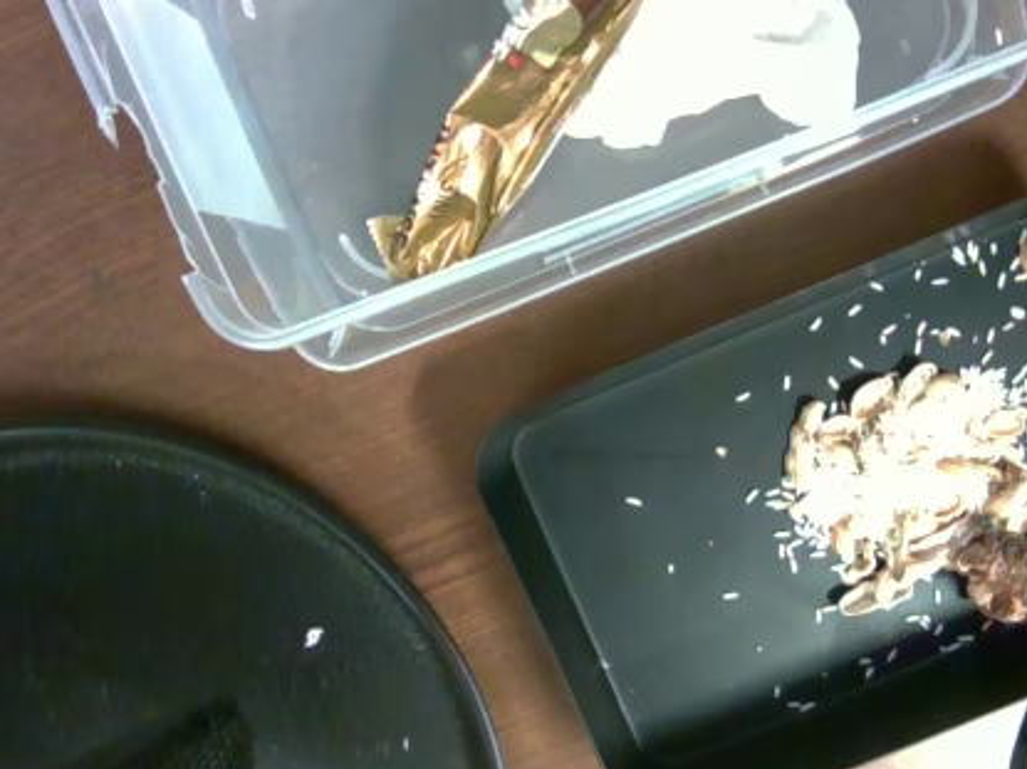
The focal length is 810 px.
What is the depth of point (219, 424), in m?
0.34
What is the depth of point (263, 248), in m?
0.28
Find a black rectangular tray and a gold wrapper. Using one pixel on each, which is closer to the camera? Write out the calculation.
Black rectangular tray: pixel (746, 691), depth ≈ 35.7 cm
Gold wrapper: pixel (525, 90), depth ≈ 27.9 cm
Comparison: 27.9 < 35.7
Closer to the camera: gold wrapper
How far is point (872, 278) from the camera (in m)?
0.33
